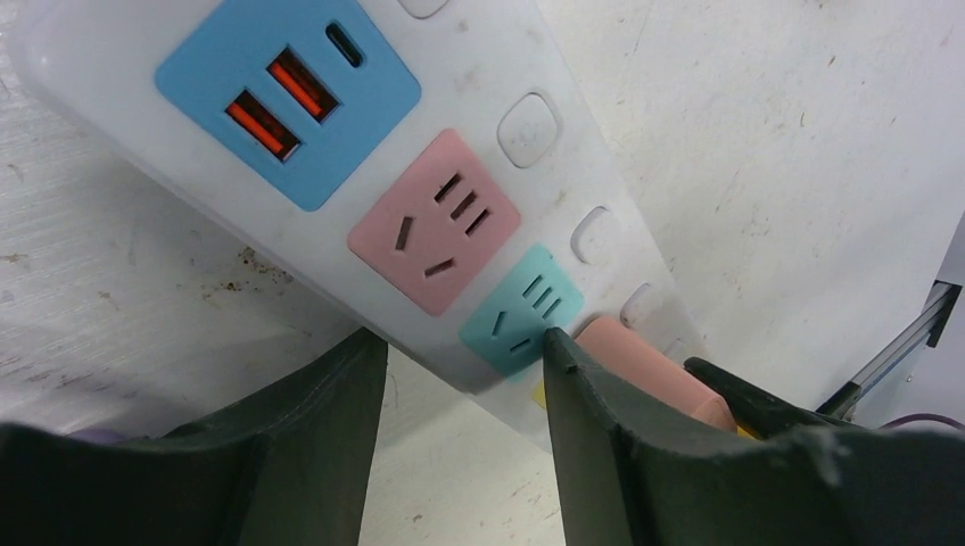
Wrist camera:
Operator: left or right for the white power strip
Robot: left
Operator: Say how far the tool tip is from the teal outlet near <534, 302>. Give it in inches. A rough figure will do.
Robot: approximately 1 inch
